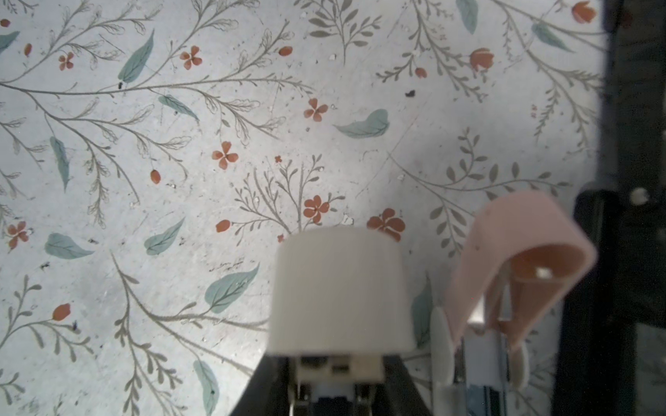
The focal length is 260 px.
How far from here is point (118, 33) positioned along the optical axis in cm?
15.9

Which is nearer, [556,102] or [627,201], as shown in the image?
[627,201]

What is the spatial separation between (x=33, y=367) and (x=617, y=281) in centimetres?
27.8

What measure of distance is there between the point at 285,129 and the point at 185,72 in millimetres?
72

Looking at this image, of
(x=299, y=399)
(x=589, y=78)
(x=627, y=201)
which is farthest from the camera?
(x=589, y=78)

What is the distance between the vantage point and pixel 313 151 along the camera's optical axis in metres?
0.136

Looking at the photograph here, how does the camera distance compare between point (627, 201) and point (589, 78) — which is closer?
point (627, 201)

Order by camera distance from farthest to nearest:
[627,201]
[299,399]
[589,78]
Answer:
[589,78], [627,201], [299,399]

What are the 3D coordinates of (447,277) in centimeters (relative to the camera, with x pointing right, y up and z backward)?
(5.3, -3.0, -12.2)

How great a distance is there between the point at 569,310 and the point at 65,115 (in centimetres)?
28.6

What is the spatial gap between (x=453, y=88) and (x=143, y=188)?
0.576 ft

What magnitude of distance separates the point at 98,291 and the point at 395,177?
0.554ft

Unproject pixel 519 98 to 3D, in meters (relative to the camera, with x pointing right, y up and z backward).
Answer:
(0.091, 0.051, -0.125)

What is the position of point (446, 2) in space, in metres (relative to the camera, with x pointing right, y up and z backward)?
(0.061, 0.104, -0.135)

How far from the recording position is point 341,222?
131 millimetres

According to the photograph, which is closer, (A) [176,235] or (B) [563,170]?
(B) [563,170]

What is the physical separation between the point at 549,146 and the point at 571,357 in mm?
85

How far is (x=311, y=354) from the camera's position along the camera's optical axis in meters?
0.072

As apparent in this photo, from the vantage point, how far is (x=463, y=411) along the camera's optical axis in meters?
0.103

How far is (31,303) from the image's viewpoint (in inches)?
5.82

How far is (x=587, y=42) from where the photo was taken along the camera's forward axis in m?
0.124

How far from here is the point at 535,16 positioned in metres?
0.128

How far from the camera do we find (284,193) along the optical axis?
5.35 inches
